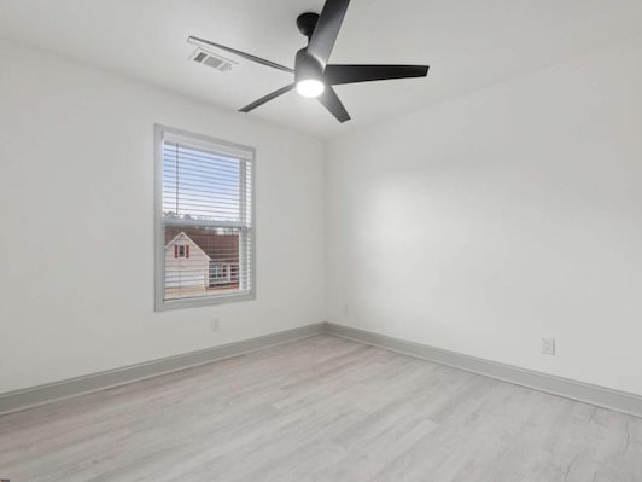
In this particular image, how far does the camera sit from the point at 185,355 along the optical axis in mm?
3164

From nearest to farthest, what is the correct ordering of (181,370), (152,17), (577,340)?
(152,17) < (577,340) < (181,370)

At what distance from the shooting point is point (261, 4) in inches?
79.6

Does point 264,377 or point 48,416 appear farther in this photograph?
point 264,377

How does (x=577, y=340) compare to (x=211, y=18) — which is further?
(x=577, y=340)

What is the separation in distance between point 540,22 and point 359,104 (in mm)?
1636

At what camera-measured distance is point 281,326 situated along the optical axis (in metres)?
4.03

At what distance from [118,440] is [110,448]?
0.27ft

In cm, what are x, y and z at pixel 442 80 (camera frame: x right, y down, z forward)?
(108, -142, 294)

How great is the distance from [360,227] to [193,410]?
8.85 ft

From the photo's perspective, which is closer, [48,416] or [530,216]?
[48,416]

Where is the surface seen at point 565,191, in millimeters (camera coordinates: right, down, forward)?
(1929, -387, 2601)

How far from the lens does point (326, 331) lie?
178 inches

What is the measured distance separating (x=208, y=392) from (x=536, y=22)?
3.56 meters

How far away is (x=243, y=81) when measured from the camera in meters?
2.94

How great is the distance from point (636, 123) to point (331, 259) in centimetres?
320

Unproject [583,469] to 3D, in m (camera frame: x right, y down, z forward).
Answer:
(1.41, 1.22, 1.74)

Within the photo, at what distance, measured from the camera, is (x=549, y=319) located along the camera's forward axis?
8.76 feet

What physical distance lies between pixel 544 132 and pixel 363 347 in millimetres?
2782

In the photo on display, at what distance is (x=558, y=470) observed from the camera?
1.73m

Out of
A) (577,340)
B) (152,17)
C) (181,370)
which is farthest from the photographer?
(181,370)

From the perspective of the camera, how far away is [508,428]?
2128 millimetres

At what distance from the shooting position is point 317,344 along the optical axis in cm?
396
